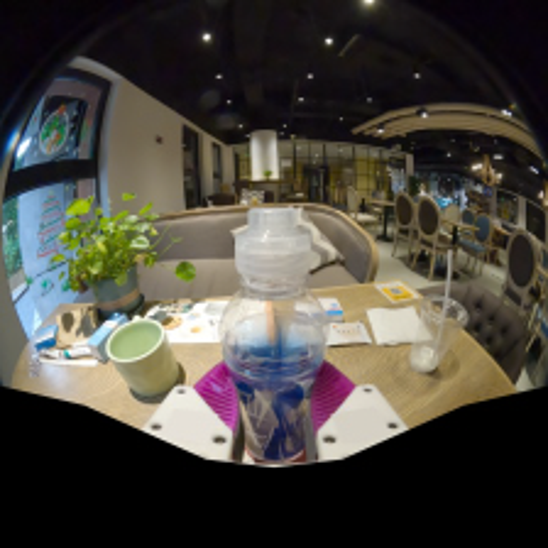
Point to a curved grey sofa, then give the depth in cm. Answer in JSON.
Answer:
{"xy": [343, 245], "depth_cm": 120.5}

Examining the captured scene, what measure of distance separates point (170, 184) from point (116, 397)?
3.058m

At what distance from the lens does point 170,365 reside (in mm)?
257

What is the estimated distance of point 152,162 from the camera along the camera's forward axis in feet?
6.557

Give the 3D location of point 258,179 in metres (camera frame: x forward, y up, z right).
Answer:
(4.591, 2.140, -0.398)

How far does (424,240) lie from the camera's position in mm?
2113

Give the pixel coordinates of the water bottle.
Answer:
(275, 331)

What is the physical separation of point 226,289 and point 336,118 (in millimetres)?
5268

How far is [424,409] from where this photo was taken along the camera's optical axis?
188mm

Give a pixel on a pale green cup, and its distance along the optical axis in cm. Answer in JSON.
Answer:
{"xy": [143, 358], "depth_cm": 21.3}

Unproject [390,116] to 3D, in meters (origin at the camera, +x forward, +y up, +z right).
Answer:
(3.072, 3.352, 2.458)

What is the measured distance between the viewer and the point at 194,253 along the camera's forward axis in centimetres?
140.1

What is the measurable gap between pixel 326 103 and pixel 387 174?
3.291 m

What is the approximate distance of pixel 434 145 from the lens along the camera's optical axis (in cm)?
385.2

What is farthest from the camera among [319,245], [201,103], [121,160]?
[201,103]

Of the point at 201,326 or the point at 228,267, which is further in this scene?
the point at 228,267

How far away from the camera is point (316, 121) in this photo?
4.681 meters

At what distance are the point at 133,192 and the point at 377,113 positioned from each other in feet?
16.664

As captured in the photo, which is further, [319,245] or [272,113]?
[272,113]

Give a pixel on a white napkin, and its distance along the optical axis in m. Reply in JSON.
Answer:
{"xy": [395, 324], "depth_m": 0.377}

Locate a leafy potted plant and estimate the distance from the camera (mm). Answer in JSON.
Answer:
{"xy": [103, 248], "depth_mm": 311}

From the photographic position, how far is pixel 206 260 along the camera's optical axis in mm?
1375

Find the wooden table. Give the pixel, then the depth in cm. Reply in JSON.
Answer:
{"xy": [392, 373], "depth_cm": 26.9}
